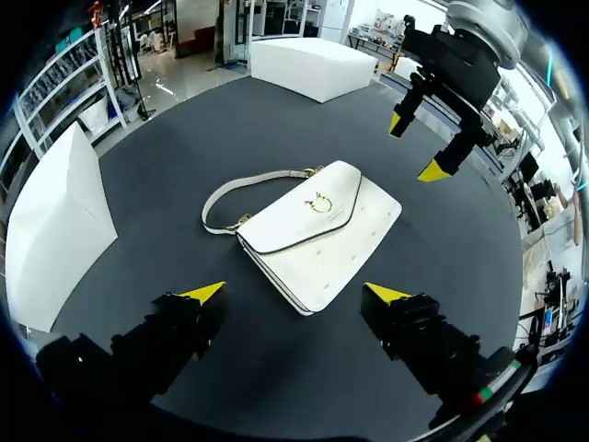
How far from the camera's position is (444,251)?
0.30 meters

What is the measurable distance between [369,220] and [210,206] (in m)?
0.24

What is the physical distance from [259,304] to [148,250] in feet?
0.63

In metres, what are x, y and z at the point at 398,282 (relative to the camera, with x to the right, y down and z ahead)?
(0.166, 0.100, 0.268)

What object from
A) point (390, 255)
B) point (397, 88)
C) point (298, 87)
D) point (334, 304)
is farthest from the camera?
point (397, 88)

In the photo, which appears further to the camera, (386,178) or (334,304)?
(386,178)

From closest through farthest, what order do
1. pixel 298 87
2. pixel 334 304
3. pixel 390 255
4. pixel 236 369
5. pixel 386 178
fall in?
pixel 236 369 < pixel 334 304 < pixel 390 255 < pixel 386 178 < pixel 298 87

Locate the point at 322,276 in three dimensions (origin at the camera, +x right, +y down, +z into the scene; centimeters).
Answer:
(3.1, 6.2, 20.4)

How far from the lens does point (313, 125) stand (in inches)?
17.02

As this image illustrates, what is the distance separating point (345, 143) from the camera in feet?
1.35

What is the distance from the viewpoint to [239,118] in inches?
16.55

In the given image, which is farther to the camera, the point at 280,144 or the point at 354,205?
the point at 280,144

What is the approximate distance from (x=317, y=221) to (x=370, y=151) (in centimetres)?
28.3

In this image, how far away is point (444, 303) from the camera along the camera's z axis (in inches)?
9.98

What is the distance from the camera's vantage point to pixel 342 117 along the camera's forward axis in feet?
1.56

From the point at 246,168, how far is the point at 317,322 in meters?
0.28

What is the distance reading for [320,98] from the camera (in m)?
0.48

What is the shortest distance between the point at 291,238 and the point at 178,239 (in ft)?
0.58

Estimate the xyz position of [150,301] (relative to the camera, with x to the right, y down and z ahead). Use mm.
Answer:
(-205, 117, 204)

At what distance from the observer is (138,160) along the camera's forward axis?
1.065 ft

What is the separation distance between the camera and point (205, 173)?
0.32m

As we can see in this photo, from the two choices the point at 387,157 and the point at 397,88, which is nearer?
the point at 387,157

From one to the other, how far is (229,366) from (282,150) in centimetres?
37.8
